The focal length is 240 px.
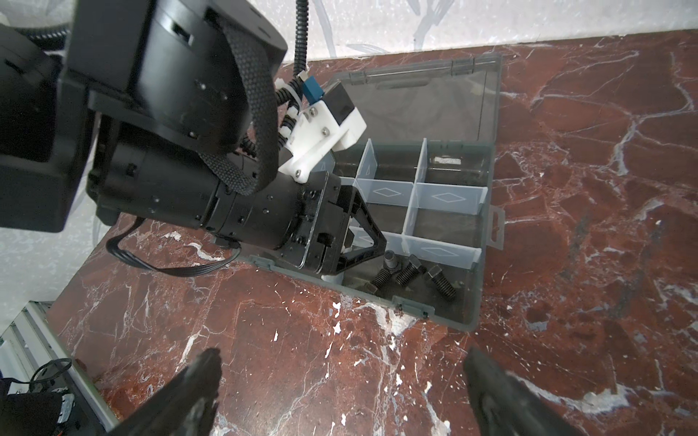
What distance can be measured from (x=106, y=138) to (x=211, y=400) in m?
0.12

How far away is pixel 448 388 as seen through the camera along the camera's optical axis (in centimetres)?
23.4

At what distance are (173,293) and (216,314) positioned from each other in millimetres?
104

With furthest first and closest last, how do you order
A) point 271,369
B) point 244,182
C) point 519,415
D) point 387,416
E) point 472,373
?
point 271,369 → point 387,416 → point 244,182 → point 472,373 → point 519,415

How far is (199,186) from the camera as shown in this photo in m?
0.14

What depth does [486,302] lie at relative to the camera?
10.03 inches

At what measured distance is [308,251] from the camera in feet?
0.54

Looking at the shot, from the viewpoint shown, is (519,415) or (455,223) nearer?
(519,415)

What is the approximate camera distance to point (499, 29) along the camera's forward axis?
42.2cm

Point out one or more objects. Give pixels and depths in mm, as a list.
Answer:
- dark grey case (477,264): 240 mm

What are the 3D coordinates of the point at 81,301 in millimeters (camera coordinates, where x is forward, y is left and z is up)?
(477, 503, -148)

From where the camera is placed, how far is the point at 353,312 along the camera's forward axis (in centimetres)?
29.5

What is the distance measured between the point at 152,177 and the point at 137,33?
0.06 meters

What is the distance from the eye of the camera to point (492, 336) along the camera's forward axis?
0.790ft

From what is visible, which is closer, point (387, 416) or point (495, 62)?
point (387, 416)

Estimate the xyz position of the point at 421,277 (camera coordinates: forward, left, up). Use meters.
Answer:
(0.285, -0.095, -0.063)

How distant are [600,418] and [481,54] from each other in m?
0.45

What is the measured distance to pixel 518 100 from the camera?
1.145ft
